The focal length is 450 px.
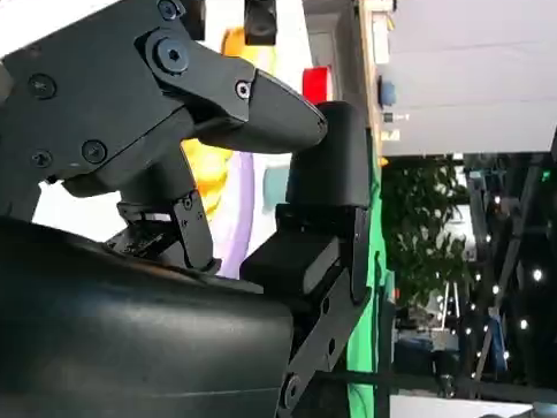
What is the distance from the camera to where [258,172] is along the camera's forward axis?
23.68 inches

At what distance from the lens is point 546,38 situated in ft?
6.440

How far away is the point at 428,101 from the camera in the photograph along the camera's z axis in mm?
2251

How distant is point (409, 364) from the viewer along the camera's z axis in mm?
3296

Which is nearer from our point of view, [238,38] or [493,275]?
[238,38]

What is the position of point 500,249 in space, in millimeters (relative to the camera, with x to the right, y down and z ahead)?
(2333, 425, 4632)

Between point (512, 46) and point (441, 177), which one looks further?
point (441, 177)

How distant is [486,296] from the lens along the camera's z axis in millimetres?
4759

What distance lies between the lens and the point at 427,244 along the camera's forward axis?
4080 mm

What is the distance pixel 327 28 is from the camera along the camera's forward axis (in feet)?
7.090

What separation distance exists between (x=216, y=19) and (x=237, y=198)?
18.9 centimetres

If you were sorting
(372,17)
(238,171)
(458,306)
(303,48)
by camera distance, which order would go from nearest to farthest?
(238,171)
(303,48)
(372,17)
(458,306)

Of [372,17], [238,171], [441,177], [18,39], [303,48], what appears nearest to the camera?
[18,39]

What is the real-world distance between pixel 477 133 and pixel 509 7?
64.1 cm

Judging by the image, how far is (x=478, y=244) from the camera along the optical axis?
4.680m

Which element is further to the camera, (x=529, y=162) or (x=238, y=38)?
(x=529, y=162)

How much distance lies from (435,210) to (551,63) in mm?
2039

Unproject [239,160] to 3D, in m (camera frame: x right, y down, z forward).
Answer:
(-0.040, -0.051, 0.477)

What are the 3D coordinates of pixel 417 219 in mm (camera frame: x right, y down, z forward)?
(1255, 94, 4029)

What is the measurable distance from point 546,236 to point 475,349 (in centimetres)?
142.7

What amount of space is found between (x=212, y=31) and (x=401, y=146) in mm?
2131

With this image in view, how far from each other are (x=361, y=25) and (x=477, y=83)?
702mm

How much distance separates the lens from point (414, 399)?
6.561 ft
